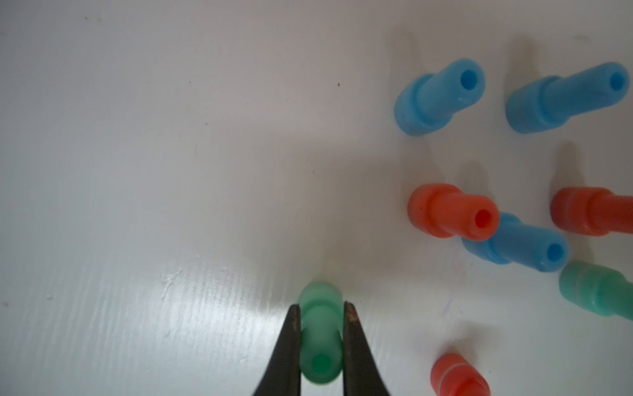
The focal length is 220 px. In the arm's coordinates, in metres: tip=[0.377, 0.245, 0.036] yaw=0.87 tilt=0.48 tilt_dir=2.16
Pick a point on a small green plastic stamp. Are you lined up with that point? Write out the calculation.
Small green plastic stamp: pixel (319, 299)
Where the gripper would land: (323, 320)
Offset right in the picture ≈ 0.000 m
Offset up in the picture ≈ 0.001 m
Picture right, in the arm's axes = (cos(yaw), sin(yaw)) = (cos(0.87), sin(0.87)) = (0.645, 0.764)
Picture up, in the arm's axes = (-sin(yaw), cos(yaw)) = (-0.764, 0.645)
Move = offset right × picture right + offset up × picture up = 0.000 × (0.645, 0.764) + 0.001 × (-0.764, 0.645) = (-0.001, 0.001) m
Goal = tip + move = (0.377, 0.245) + (-0.001, 0.001) = (0.376, 0.246) m
Distance to move = √((-0.001)² + 0.001²) = 0.001 m
Lined up (within 0.02 m)? 0.001 < 0.02, so yes
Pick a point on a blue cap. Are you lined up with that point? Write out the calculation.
Blue cap: pixel (445, 92)
Where the gripper would land: (323, 320)
Offset right in the picture ≈ 0.051 m
Offset up in the picture ≈ 0.091 m
Picture right, in the arm's axes = (cos(yaw), sin(yaw)) = (cos(0.87), sin(0.87)) = (0.645, 0.764)
Picture up, in the arm's axes = (-sin(yaw), cos(yaw)) = (-0.764, 0.645)
Move = offset right × picture right + offset up × picture up = 0.051 × (0.645, 0.764) + 0.091 × (-0.764, 0.645) = (-0.037, 0.098) m
Goal = tip + move = (0.377, 0.245) + (-0.037, 0.098) = (0.340, 0.343) m
Distance to move = √((-0.037)² + 0.098²) = 0.105 m
Lined up (within 0.02 m)? 0.105 ≥ 0.02, so no
